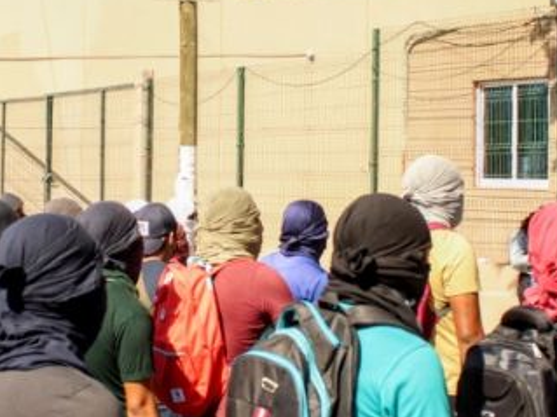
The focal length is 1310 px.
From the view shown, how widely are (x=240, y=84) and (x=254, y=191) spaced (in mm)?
3786

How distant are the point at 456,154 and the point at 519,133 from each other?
107cm

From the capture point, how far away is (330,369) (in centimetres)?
329

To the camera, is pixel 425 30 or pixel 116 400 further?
pixel 425 30

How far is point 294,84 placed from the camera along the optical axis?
18.5 metres

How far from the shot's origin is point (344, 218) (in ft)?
11.5

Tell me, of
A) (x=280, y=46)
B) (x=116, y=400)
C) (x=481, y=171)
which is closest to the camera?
(x=116, y=400)

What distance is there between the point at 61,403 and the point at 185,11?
10.3 metres

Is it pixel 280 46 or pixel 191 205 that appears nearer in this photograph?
pixel 191 205

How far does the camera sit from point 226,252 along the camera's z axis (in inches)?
231

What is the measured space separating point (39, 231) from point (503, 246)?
40.8 ft

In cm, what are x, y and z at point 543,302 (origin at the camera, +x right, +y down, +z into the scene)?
(75, 27, 378)

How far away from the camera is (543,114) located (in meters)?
15.4

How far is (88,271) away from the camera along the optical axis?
3.35m

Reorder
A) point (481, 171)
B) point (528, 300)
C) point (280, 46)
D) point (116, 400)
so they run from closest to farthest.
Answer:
1. point (116, 400)
2. point (528, 300)
3. point (481, 171)
4. point (280, 46)

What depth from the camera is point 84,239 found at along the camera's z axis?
3389 mm

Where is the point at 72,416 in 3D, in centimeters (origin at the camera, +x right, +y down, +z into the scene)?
(-48, 48, 306)

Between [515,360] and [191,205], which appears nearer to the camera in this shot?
[515,360]

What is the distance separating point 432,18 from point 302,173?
12.0 ft

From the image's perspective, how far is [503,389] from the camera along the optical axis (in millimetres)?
3487

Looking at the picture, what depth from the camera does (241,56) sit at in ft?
67.3

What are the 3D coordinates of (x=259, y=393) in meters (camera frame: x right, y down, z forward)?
(-0.05, 0.47, 3.34)

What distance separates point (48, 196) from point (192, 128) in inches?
270
